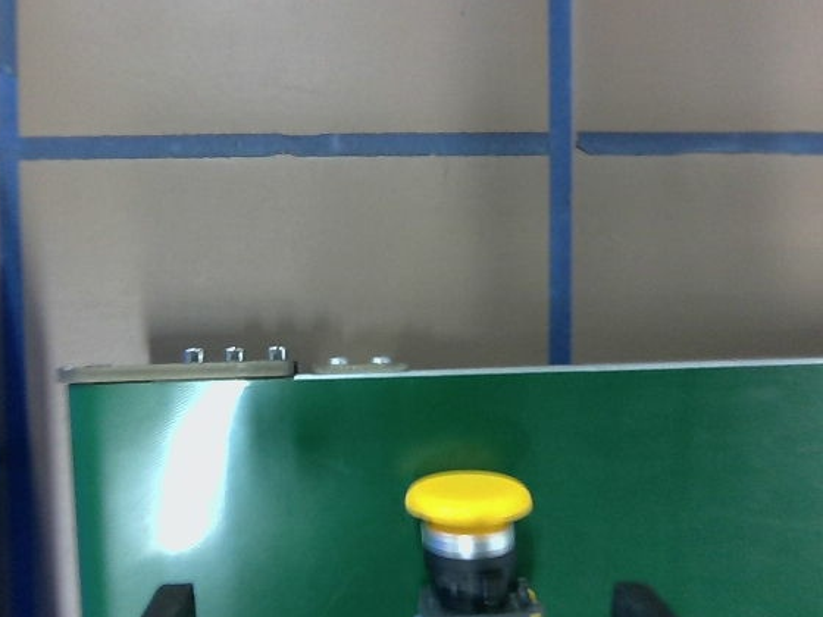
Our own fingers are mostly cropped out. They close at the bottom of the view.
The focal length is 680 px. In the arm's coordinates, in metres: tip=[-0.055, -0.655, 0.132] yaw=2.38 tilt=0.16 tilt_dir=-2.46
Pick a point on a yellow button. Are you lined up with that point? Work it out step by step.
Yellow button: at (465, 500)
Where the gripper would land: (390, 528)
Error right in the picture ~ 0.024 m
Error up in the picture ~ 0.011 m
Picture right, in the arm's axes = (cos(yaw), sin(yaw)) = (cos(2.38), sin(2.38)) = (-0.724, 0.690)
Picture up, in the arm's axes = (-sin(yaw), cos(yaw)) = (-0.690, -0.724)
Move = error right * picture right + error up * picture up = 0.024 * (-0.724, 0.690) + 0.011 * (-0.690, -0.724) = (-0.025, 0.009) m
Target = tip + move = (-0.055, -0.655) + (-0.025, 0.009) = (-0.080, -0.646) m
Length of the move = sqrt((-0.025)**2 + 0.009**2) = 0.027 m
Lined up (within 0.02 m)? 0.027 >= 0.02, so no
